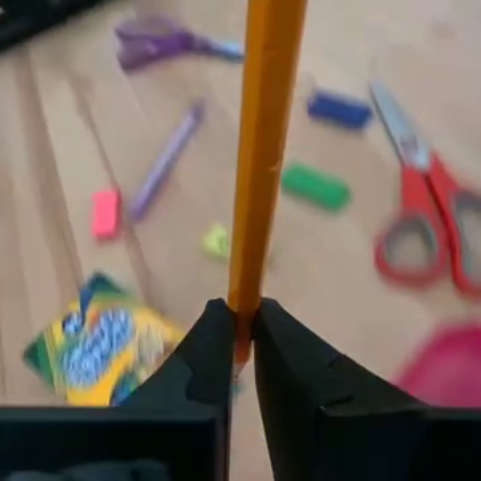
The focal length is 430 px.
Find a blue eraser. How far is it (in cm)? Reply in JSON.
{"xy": [338, 108], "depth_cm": 33.5}
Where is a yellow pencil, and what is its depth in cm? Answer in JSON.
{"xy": [262, 139], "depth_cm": 7.0}
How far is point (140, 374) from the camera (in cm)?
24.0
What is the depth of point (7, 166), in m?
0.418
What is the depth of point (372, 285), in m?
0.259
